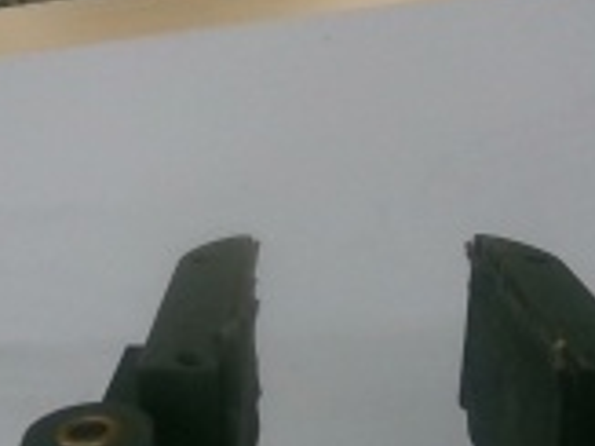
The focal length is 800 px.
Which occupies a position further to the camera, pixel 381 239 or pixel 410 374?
pixel 381 239

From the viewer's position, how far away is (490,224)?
0.868ft

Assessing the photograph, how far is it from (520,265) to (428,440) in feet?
0.45

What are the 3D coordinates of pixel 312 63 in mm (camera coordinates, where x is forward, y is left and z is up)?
(352, -6, 70)

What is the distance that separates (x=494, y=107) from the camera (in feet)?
1.00

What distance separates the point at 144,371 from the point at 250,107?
0.27m

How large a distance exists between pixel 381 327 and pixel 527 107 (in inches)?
4.50

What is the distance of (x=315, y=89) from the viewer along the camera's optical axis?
338 millimetres

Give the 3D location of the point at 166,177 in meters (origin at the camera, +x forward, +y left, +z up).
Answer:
(0.316, 0.052, 0.018)

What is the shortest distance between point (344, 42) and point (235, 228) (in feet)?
0.39

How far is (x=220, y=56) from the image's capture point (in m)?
0.37

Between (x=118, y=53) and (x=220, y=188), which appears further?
(x=118, y=53)

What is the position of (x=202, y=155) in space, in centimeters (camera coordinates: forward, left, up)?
(32.2, 3.8, 2.7)

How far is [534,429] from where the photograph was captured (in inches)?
2.98

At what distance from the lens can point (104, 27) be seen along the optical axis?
0.46 m

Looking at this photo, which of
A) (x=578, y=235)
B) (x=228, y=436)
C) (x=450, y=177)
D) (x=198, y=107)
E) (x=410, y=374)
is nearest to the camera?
(x=228, y=436)

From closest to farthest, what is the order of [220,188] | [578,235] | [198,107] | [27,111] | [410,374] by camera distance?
[410,374] → [578,235] → [220,188] → [198,107] → [27,111]

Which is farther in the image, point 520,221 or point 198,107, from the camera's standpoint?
point 198,107

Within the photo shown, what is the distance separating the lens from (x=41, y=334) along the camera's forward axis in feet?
0.89

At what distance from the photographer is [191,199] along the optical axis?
0.30 meters

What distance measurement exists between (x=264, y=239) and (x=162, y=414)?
208 mm

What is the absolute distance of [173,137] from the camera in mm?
335

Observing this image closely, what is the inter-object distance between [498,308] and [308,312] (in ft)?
0.56
